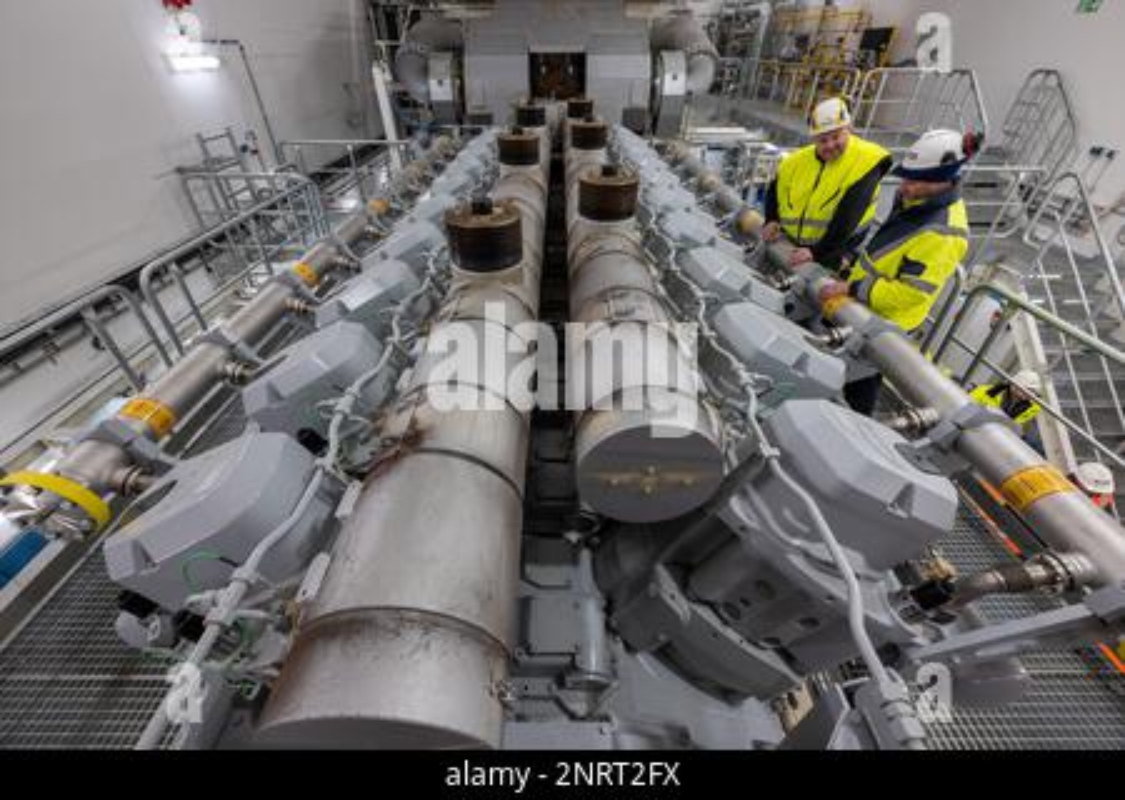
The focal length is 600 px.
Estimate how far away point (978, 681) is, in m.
1.386
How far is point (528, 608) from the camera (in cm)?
164.6
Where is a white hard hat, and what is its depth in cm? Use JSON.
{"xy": [938, 156], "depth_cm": 208.5}
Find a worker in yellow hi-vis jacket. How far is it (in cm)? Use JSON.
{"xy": [911, 246], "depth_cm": 213.6}
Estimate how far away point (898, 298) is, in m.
2.171
